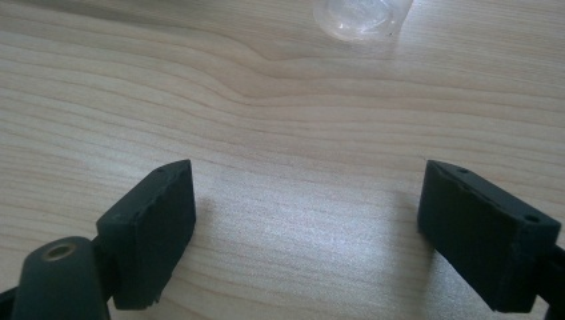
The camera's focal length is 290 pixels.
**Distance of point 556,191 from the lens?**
4.2in.

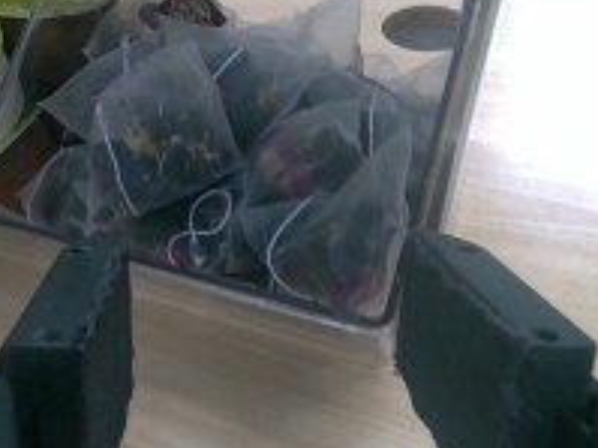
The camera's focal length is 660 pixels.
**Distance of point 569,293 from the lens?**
9.9in.

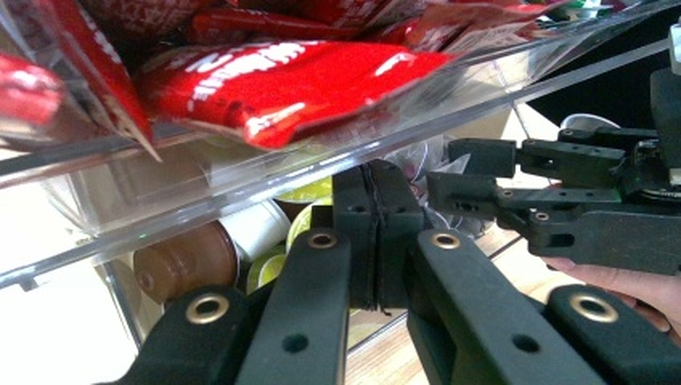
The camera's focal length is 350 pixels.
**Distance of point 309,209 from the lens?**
7.0in.

